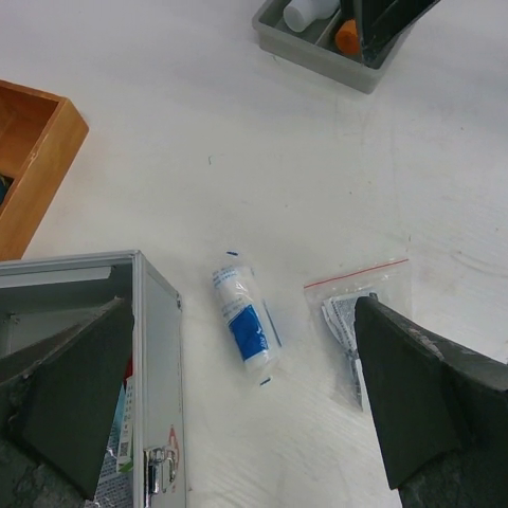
If I tell a helper to swap the blue label @ (x=243, y=315) with the metal latch @ (x=155, y=471), in which direction would they carry the metal latch @ (x=155, y=471) across the image, left or right?

right

If the kit @ (x=162, y=339) had been mistakenly moved to exactly where the blue label @ (x=243, y=315) is, which way would it need to go back in the image, left or right?

left

To focus on the blue label @ (x=243, y=315) instead of the metal latch @ (x=155, y=471), should a photographer set the lens farther or nearer?

farther

